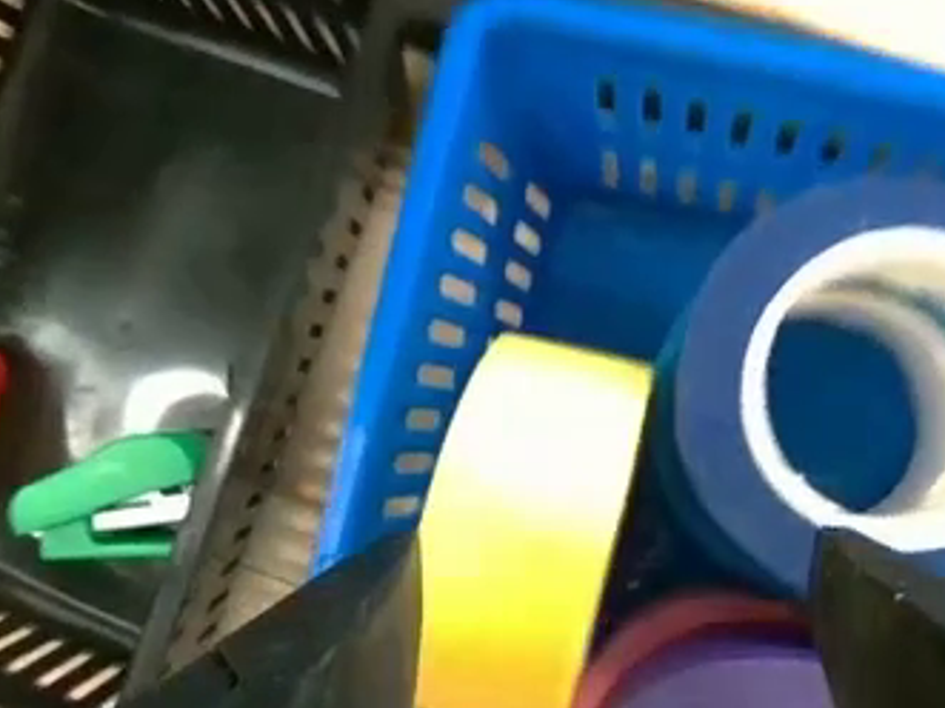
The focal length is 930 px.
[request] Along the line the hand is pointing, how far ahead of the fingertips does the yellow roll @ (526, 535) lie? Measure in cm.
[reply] ~1.0 centimeters
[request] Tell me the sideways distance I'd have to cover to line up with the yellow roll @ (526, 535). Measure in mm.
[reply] left: 13 millimeters
